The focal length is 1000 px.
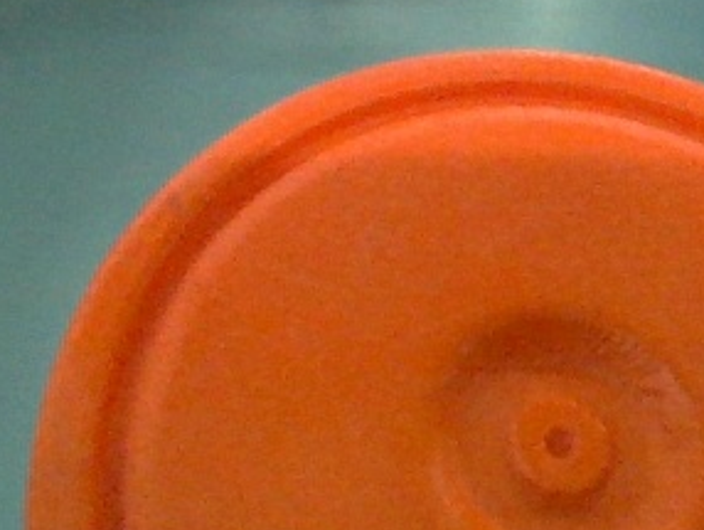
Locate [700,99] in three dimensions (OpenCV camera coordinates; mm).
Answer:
(25, -12, 71)

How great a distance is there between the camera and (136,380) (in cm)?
7.1

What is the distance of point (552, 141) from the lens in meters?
0.07

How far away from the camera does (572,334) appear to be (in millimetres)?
72

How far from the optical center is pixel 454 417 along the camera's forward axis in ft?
0.24

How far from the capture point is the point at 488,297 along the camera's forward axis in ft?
0.24

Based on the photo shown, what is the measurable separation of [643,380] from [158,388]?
35 millimetres

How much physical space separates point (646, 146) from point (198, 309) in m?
0.03

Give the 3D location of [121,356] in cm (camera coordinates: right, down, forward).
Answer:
(-1.7, 0.6, 7.2)

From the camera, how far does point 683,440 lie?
0.234 ft

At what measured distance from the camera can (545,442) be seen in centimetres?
7.1

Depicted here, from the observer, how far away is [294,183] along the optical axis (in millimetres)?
72

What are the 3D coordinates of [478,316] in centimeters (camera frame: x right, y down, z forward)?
(0.9, 0.4, 7.2)

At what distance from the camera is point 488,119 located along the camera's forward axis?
0.07 metres
